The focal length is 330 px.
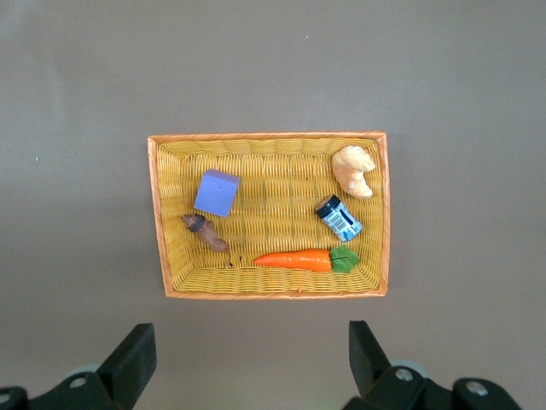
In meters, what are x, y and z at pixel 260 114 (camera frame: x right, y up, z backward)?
(-0.026, 0.164, -0.588)

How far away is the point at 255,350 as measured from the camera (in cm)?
65.9

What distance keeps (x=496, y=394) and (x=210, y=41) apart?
613 millimetres

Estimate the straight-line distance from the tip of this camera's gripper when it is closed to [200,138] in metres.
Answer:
0.422

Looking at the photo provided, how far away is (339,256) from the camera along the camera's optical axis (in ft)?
1.967

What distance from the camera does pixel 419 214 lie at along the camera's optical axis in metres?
0.611

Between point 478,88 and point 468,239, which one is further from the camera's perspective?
point 468,239

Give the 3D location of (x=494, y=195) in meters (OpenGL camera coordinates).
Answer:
(0.403, 0.021, -0.602)

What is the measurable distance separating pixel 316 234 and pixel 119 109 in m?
0.426

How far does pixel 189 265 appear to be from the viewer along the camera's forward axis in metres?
0.623

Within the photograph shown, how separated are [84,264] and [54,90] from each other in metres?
0.325

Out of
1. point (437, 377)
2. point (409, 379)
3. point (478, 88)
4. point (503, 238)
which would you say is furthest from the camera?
point (437, 377)

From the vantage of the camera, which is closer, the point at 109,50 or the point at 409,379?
the point at 409,379

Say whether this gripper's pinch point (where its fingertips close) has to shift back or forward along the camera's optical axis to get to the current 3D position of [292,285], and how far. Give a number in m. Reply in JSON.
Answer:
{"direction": "forward", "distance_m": 0.426}

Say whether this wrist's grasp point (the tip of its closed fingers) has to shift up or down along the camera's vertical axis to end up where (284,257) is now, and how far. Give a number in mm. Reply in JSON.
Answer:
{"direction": "down", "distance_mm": 35}

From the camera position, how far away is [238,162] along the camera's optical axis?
0.596 meters

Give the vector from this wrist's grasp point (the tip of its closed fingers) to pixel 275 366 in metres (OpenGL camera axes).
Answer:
(0.013, -0.262, -0.500)

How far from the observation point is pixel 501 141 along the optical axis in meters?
0.586

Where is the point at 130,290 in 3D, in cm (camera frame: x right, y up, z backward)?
(-28.3, -16.6, -64.4)

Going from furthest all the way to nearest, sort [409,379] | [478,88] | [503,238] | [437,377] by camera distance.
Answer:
[437,377], [503,238], [478,88], [409,379]

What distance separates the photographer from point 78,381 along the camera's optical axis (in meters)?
0.103

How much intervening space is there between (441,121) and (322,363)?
514mm

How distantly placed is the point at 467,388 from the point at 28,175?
2.435 feet

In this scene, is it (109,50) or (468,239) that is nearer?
(109,50)

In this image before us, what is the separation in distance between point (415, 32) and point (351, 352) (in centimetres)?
59.0

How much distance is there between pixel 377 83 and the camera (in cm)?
57.6

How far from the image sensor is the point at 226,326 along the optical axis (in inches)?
25.68
